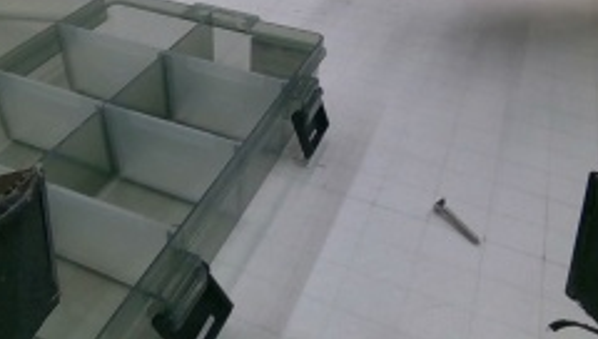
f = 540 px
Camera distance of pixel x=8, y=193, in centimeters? Roughly 7.6cm
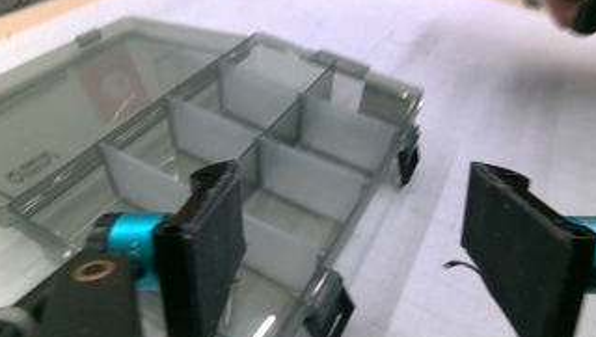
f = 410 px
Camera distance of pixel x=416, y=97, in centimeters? Roughly 26.1cm
